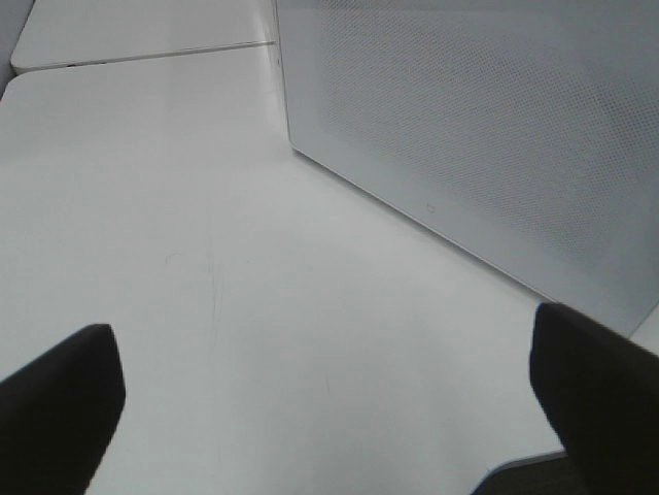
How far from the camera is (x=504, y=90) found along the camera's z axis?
31.0cm

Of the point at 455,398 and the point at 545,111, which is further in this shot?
the point at 455,398

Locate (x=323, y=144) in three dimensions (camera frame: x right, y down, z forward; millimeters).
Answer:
(-4, -79, 502)

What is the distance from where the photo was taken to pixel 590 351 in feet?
0.321

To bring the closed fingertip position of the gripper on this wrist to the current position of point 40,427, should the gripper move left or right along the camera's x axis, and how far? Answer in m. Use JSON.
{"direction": "left", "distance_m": 0.050}

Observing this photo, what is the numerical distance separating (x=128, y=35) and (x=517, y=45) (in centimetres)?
60.7

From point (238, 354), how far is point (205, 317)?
4.6 cm

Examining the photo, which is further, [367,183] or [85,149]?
[85,149]

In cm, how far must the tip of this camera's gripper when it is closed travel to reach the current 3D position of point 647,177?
23.9

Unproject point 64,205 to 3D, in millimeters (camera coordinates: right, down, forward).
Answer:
(-260, -19, 507)

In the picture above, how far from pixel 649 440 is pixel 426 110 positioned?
0.310 m

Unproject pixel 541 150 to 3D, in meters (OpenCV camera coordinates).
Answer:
(0.132, -0.046, 0.316)

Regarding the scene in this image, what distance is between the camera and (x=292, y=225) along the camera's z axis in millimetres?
481

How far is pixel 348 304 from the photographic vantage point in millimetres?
421

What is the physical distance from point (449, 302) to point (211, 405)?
0.202 meters

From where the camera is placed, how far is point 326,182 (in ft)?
1.698

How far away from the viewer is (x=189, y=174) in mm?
531

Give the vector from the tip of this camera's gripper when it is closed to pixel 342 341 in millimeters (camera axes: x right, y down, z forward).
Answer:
(12, 60, 278)

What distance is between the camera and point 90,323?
41.7cm

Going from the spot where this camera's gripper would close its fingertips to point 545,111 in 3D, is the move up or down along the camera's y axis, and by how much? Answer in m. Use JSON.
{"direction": "up", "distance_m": 0.098}

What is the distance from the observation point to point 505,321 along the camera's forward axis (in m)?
0.407

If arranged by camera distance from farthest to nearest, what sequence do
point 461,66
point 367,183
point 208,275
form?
point 367,183 → point 208,275 → point 461,66

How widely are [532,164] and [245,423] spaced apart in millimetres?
262

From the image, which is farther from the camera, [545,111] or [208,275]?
[208,275]

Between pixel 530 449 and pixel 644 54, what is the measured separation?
25.2 cm

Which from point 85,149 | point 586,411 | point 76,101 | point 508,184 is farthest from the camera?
point 76,101

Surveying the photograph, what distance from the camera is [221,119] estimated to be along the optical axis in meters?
0.592
